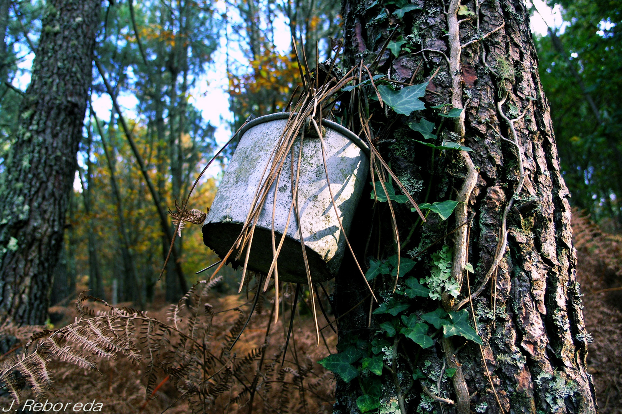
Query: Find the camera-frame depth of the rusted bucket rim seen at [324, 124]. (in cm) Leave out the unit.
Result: 52.4
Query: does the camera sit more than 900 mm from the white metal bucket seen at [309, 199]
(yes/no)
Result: no
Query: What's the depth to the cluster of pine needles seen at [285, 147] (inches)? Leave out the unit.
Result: 19.8
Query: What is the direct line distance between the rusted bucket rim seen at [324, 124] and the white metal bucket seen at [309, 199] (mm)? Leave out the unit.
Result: 114
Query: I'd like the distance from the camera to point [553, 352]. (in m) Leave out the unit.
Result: 0.483
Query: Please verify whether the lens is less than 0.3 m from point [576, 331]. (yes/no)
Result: no
